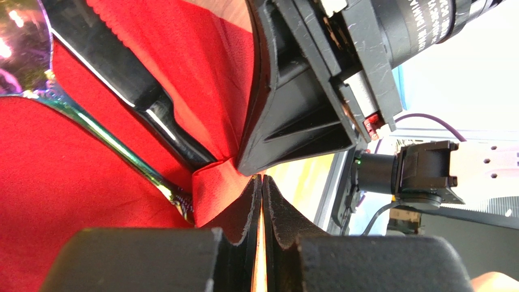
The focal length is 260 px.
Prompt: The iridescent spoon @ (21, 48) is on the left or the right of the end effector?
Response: I'm going with left.

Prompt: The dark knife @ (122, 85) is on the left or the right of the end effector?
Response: I'm going with left.

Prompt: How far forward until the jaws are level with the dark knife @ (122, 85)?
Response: Roughly 0.012 metres.

